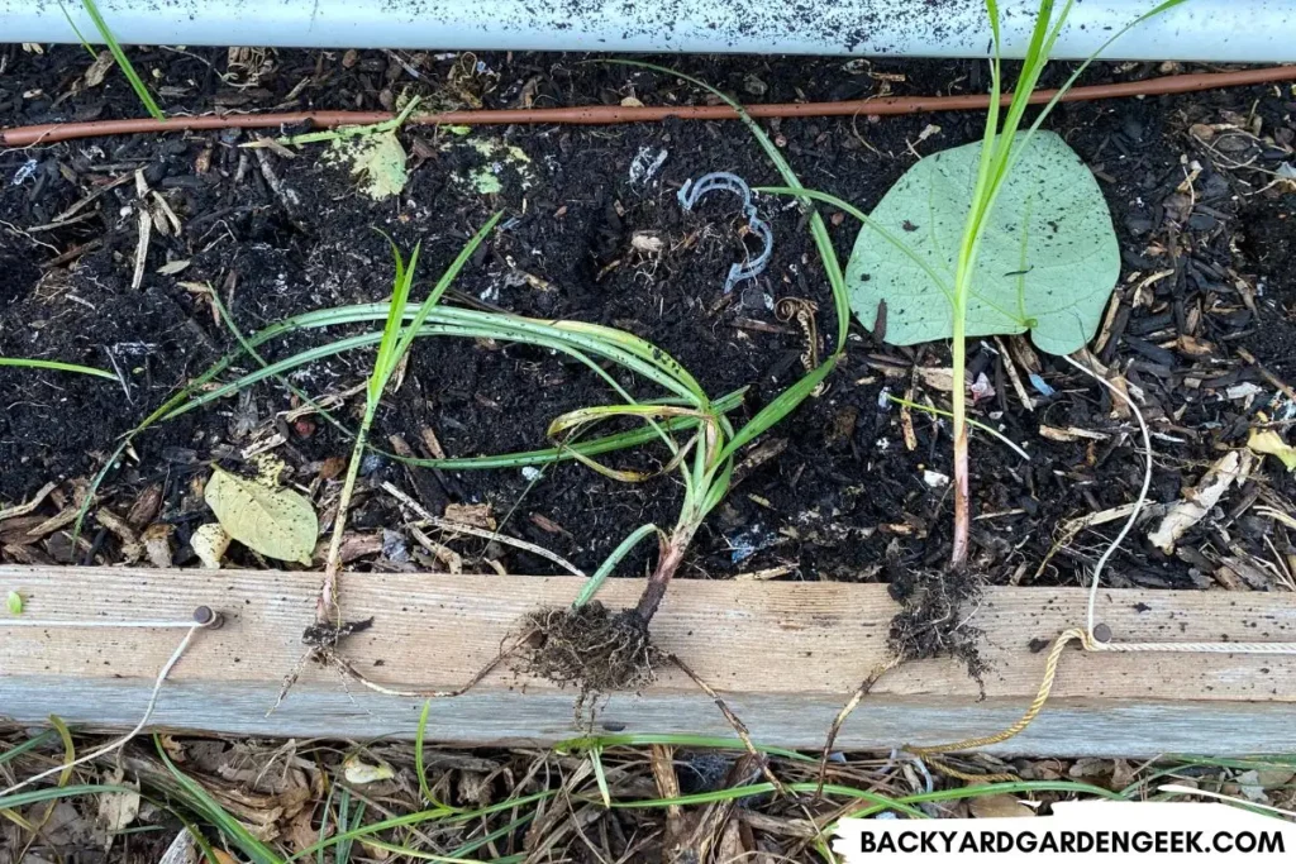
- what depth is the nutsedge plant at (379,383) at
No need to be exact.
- 16 in
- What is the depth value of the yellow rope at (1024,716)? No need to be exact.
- 17 in
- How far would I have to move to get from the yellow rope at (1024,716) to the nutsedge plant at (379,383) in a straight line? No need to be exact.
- 10 in
